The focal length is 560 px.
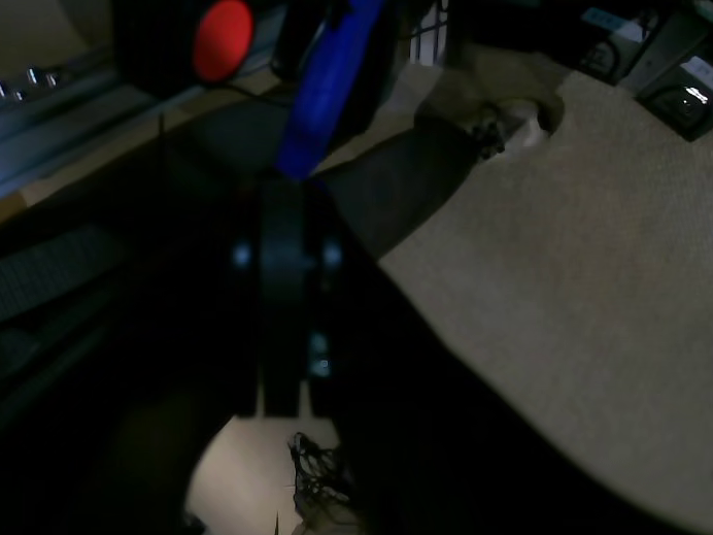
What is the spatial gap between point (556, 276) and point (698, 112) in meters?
0.425

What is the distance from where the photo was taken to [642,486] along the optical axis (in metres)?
1.259

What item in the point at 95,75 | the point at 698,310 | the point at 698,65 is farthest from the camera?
the point at 698,310

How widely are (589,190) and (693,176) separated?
144 mm

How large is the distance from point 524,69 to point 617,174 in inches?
8.59

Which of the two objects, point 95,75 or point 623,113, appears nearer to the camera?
point 95,75

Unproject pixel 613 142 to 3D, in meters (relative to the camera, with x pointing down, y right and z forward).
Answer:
(-0.192, 0.385, 0.909)

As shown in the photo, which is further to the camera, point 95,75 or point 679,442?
point 679,442

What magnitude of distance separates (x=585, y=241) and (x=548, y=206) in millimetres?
86

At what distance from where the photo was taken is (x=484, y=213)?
1.114m

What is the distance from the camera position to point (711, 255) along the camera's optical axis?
925 mm

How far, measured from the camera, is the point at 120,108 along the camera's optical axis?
44.7 cm

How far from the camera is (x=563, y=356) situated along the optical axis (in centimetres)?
120.3

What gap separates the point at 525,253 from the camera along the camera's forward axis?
1.113 meters

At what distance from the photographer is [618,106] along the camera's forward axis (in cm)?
87.4

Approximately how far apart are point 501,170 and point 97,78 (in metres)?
0.767

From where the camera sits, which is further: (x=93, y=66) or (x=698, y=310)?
(x=698, y=310)

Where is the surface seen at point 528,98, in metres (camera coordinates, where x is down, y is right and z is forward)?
(-0.274, 0.272, 0.941)

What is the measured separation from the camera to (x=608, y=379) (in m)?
1.171

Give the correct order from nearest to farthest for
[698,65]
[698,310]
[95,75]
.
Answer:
1. [95,75]
2. [698,65]
3. [698,310]

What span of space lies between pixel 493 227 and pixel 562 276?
0.496 feet

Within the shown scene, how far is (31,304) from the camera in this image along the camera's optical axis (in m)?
0.402

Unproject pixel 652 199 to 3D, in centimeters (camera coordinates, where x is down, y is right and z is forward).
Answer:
(-10.6, 44.6, 92.3)
